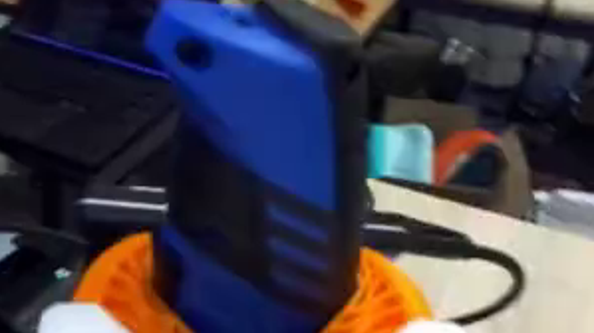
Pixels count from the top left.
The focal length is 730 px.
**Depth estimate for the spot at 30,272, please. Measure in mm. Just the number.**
378

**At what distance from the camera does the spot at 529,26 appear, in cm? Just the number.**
193.7

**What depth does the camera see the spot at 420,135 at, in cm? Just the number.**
105.0

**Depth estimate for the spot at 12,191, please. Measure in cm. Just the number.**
207.9

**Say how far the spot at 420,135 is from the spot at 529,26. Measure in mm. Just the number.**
1032

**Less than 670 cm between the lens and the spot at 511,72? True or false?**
True.

